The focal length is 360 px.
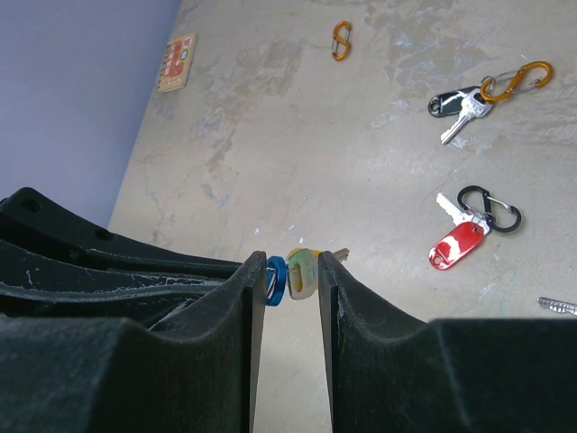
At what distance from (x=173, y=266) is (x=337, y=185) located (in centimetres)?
24.6

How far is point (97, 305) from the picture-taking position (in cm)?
14.7

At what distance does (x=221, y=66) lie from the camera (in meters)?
0.572

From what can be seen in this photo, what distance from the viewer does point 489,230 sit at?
0.279m

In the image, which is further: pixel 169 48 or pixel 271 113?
pixel 169 48

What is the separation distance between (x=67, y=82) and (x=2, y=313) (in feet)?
2.138

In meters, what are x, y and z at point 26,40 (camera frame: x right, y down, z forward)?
(-0.448, -0.302, 0.585)

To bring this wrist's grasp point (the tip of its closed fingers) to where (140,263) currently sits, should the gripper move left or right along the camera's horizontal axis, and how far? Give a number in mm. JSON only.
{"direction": "left", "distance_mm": 69}

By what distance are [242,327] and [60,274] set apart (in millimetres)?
103

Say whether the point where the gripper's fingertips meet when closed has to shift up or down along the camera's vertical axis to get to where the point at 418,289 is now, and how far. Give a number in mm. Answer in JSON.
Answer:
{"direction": "down", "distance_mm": 42}

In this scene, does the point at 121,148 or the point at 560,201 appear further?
the point at 121,148

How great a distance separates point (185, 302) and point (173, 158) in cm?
49.1

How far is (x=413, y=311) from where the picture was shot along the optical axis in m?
0.302

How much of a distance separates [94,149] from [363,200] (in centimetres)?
58.3

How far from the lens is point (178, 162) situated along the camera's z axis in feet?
1.923

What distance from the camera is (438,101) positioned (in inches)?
12.81

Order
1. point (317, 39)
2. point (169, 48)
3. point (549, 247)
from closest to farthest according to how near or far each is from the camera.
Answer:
point (549, 247), point (317, 39), point (169, 48)

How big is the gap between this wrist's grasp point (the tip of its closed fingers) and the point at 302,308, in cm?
23.7

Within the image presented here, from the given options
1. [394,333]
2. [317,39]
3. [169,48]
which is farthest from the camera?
[169,48]

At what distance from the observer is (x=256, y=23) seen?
0.537 metres

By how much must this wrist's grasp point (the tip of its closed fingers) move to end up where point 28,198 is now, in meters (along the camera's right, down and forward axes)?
(-0.120, -0.026, 0.010)

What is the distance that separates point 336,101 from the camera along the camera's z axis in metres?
0.405

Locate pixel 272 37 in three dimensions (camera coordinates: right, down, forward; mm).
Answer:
(-31, -263, 504)

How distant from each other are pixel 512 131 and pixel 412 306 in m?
0.165

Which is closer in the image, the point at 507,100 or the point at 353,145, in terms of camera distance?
the point at 507,100

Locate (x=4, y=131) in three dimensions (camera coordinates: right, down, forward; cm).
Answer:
(-48.5, -15.0, 58.4)

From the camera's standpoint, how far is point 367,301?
9.1cm
